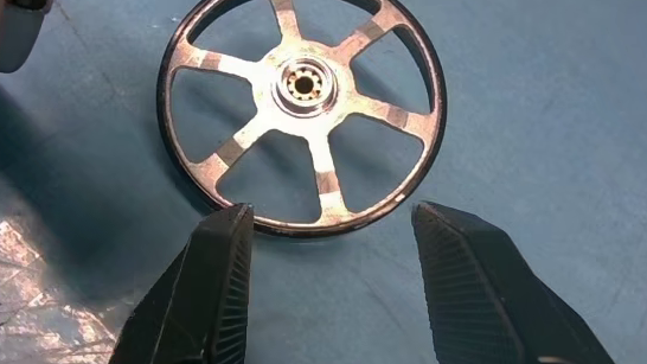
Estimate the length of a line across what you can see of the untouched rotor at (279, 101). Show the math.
True size ≈ 8.9 cm
Edge pixels: (158, 101), (444, 101)
Apparent size = 444 − 158 = 286 px
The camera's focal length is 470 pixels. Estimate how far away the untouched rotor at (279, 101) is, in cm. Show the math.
Distance from the camera = focal length × true size ÷ apparent size = 470 × 8.9 ÷ 286 = 14.6 cm
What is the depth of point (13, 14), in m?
0.087
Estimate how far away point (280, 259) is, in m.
0.150
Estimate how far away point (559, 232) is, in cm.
18.5
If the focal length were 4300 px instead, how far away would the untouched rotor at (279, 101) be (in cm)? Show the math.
Distance from the camera = focal length × true size ÷ apparent size = 4300 × 8.9 ÷ 286 = 133.8 cm
